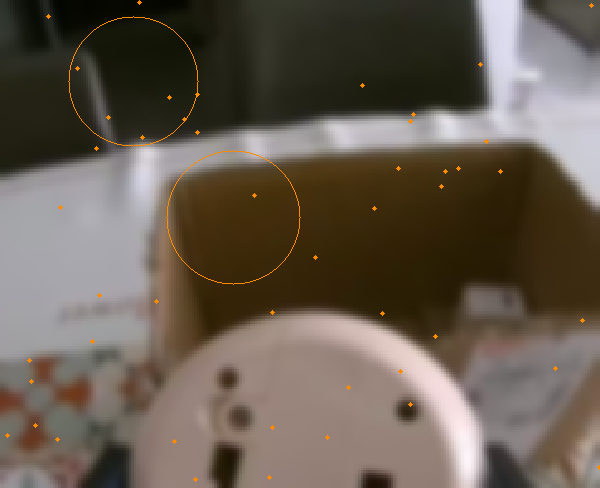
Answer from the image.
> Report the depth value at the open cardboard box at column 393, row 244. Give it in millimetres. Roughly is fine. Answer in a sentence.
It's roughly 369mm from the lens.
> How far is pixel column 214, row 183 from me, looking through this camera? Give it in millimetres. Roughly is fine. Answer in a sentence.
It's 325mm away.
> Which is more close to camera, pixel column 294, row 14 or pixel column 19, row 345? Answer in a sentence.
Pretty sure it's pixel column 19, row 345.
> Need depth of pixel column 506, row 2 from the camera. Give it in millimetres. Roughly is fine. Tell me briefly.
1419mm or so.
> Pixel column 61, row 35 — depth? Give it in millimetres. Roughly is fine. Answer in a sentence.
It's 3023mm away.
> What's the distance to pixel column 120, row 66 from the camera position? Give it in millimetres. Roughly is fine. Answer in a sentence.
I'd estimate 2695mm.
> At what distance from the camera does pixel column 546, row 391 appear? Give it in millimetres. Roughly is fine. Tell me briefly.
Roughly 250mm from the viewpoint.
